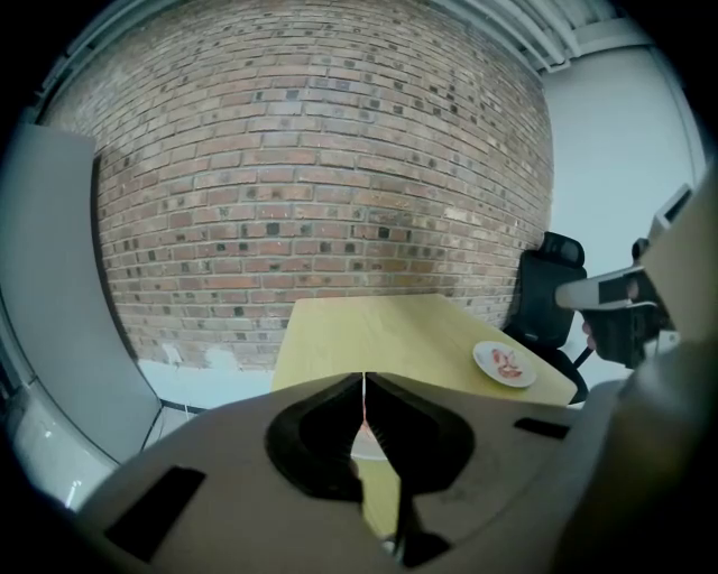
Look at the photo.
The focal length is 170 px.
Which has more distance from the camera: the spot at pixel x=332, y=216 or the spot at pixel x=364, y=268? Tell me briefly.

The spot at pixel x=364, y=268 is farther.

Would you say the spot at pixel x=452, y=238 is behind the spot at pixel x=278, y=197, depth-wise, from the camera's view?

yes

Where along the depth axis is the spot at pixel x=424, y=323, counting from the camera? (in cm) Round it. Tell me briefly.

It's 48 centimetres away.

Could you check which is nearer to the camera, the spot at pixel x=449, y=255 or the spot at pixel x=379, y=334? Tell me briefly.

Should be the spot at pixel x=379, y=334.

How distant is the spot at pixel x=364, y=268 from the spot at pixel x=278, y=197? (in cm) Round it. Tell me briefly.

Around 38 centimetres, point to point.

